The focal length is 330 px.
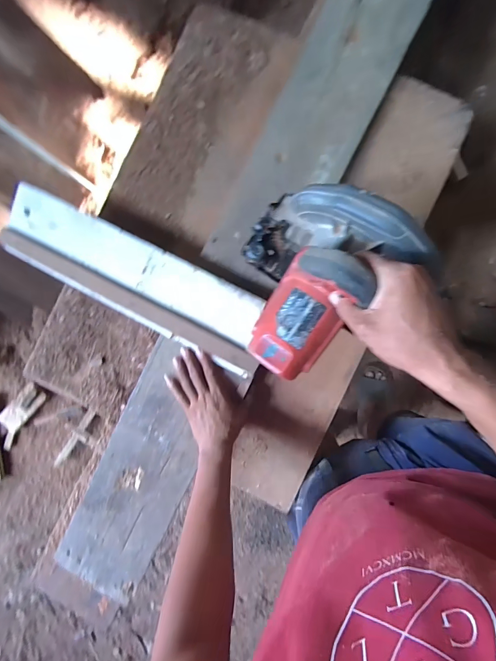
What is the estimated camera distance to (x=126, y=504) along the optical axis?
67.1 centimetres

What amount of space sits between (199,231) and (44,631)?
1744mm

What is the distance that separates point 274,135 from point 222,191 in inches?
5.78

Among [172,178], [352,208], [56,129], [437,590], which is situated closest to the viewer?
[437,590]

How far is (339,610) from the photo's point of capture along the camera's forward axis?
0.828 ft

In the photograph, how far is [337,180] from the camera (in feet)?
2.143

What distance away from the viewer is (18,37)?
79.9cm

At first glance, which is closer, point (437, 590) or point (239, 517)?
point (437, 590)

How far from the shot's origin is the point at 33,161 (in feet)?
3.205

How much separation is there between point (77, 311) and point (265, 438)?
0.480 m

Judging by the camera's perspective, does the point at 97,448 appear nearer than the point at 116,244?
No

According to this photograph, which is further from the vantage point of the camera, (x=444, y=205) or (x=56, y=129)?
(x=444, y=205)

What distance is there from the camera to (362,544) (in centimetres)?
29.9

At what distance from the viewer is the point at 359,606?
0.806 feet

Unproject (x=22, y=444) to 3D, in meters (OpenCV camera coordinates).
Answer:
(-0.919, 0.464, 1.386)

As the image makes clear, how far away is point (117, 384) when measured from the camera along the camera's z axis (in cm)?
71.2

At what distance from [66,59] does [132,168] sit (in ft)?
1.524

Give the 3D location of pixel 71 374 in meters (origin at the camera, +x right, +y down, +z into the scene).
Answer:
(-0.379, 0.095, 0.724)

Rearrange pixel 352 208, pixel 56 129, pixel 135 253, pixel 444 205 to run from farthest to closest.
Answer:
pixel 444 205, pixel 56 129, pixel 135 253, pixel 352 208

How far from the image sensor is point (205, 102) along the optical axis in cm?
70.3

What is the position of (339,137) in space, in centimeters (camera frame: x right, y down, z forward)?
(17.9, -37.7, 64.0)

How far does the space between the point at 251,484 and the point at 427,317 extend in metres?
0.525

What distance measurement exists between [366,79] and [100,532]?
1042 mm
